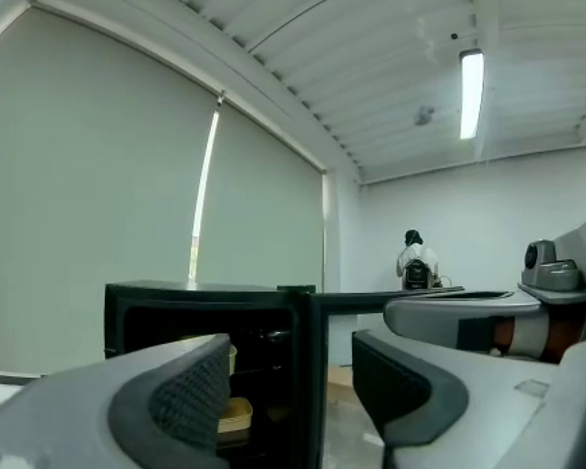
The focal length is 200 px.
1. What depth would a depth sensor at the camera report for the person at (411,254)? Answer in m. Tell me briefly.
About 2.22 meters.
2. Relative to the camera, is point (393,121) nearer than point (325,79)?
no
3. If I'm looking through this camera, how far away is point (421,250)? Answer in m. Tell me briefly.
2.20 meters or so.
